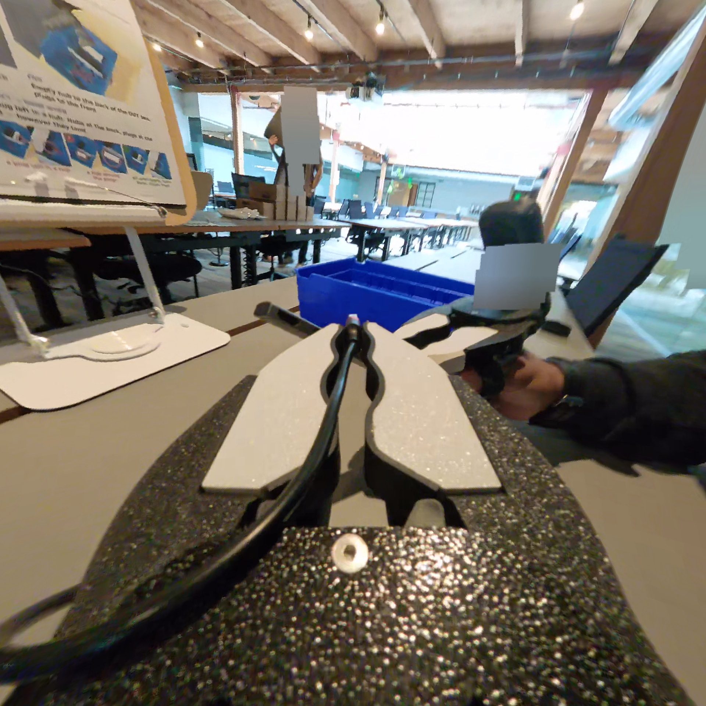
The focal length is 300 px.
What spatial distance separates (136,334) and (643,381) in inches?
23.96

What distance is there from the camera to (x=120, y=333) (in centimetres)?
39.8

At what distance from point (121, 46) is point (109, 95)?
67 millimetres

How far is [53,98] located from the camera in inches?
12.12

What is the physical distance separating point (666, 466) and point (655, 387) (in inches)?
3.57

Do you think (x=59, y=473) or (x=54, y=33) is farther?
(x=54, y=33)

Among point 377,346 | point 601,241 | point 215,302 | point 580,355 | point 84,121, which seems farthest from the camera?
point 601,241

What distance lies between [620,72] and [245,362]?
6.54 metres

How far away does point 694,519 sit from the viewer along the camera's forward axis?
0.26 metres

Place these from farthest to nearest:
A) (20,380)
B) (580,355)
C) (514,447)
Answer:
(580,355) > (20,380) > (514,447)

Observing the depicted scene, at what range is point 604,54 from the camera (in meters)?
3.92

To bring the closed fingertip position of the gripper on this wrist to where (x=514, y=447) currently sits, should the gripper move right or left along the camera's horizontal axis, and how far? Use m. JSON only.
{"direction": "right", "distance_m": 0.040}

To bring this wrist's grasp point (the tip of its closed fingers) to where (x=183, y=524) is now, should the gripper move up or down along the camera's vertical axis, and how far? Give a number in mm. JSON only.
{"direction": "down", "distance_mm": 43}

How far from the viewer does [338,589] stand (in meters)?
0.05

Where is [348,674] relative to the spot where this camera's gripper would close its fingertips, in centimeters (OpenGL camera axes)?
(0.0, -5.1, 10.6)

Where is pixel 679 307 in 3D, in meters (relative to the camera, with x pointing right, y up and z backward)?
(3.885, 0.544, -3.522)

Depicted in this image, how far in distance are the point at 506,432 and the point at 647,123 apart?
22.410 feet

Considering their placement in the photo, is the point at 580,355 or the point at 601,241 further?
the point at 601,241

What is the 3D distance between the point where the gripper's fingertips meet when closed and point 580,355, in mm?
706

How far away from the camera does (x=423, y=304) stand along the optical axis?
39.3cm

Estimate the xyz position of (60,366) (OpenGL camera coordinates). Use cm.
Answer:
(-32.4, -1.5, -32.9)

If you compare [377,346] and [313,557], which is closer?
[313,557]

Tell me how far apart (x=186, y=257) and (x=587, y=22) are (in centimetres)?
575.3

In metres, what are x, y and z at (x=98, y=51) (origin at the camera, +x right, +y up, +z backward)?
(-0.289, 0.343, -0.337)

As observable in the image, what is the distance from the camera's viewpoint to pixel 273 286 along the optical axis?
71.5 cm

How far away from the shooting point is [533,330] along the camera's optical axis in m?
0.23

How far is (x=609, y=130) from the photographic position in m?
4.82
